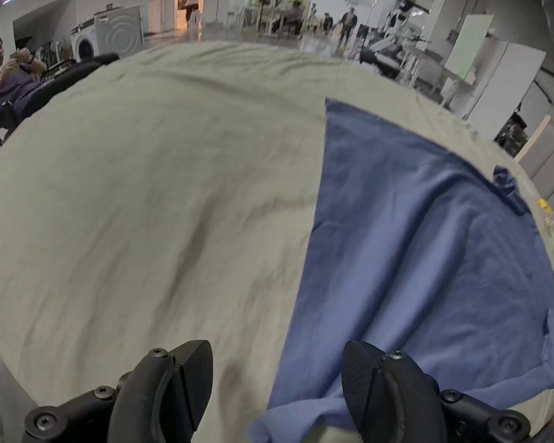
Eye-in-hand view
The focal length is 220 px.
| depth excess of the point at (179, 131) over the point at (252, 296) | 11 cm |
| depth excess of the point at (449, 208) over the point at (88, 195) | 7 cm |
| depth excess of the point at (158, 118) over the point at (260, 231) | 9 cm |
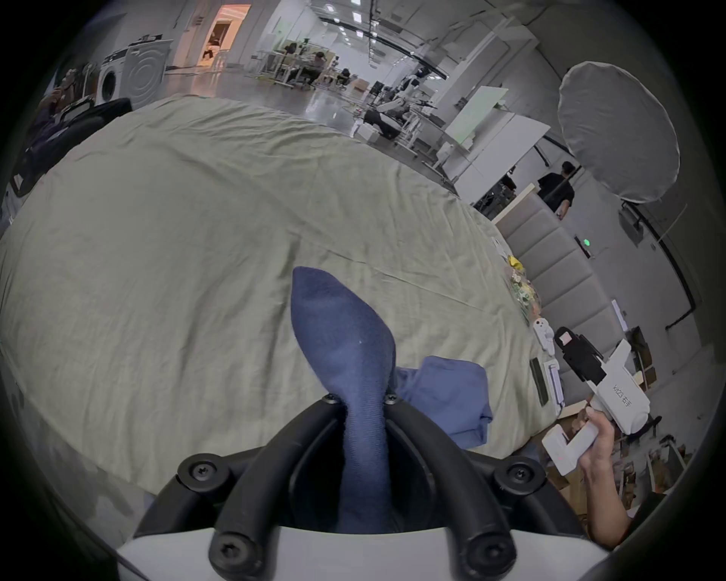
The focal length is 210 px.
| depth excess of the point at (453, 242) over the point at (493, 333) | 16 cm |
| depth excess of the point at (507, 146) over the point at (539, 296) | 127 cm |
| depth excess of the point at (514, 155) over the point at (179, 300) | 175 cm |
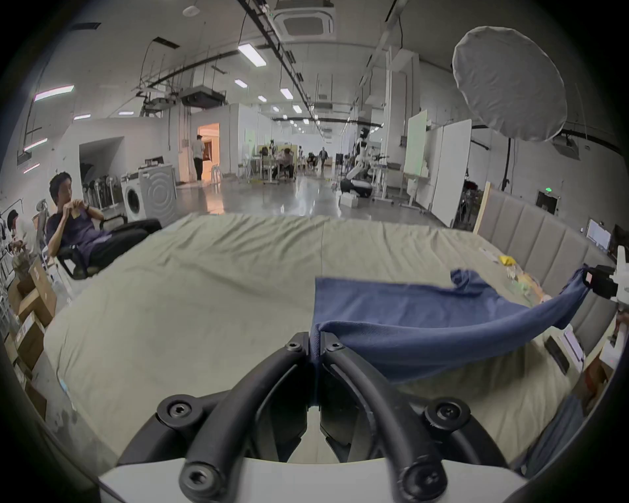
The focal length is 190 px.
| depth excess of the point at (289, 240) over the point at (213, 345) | 43 cm |
